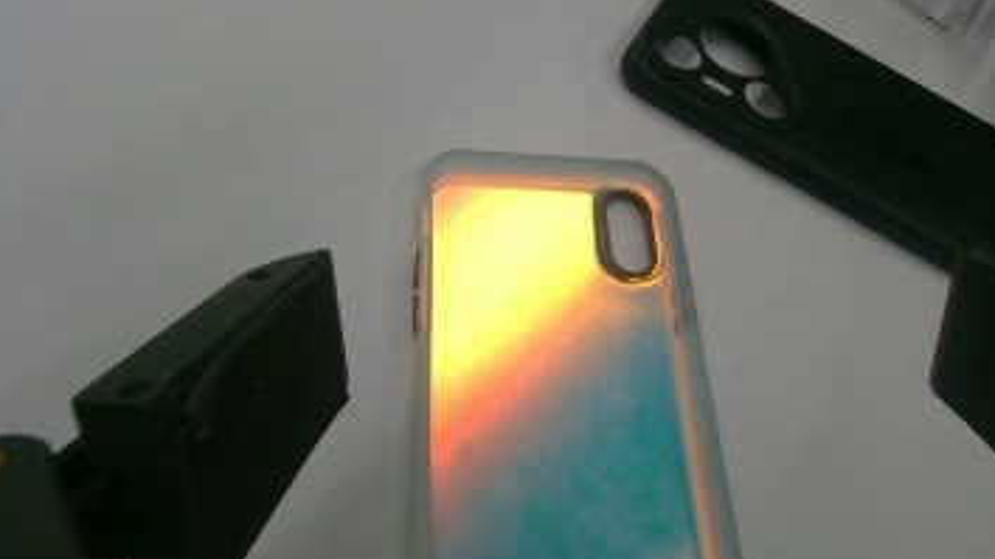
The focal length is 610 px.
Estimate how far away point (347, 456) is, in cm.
13.8
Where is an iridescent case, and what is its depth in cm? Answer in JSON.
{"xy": [580, 509], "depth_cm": 14.4}
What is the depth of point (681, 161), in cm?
20.2
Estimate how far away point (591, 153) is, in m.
0.20
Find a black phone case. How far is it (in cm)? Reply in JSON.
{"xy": [914, 167], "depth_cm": 21.5}
